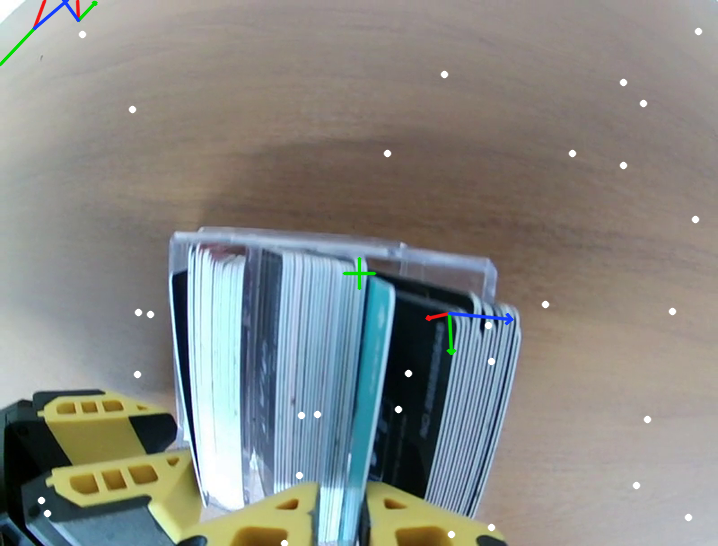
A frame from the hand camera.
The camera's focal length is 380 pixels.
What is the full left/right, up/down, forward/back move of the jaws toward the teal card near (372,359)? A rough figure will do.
0 cm to the right, 3 cm up, 1 cm forward.
